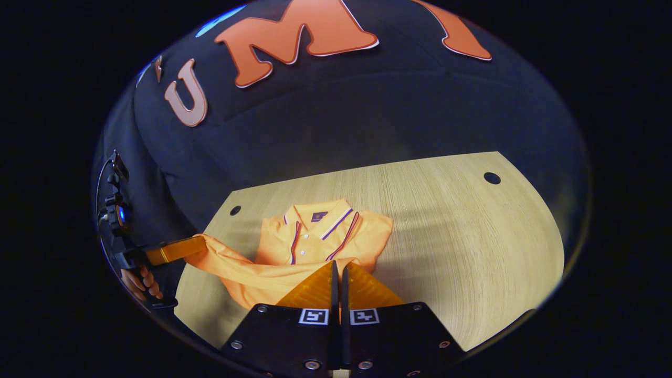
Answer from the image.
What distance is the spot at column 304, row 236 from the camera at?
34.1 cm
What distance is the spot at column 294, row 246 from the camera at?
32.4 cm
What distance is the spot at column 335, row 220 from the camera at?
35.8 cm
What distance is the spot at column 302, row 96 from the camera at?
32.2 cm
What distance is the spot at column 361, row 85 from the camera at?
29.0 cm
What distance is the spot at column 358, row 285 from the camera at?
10.2 cm
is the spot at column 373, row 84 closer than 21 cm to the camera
No
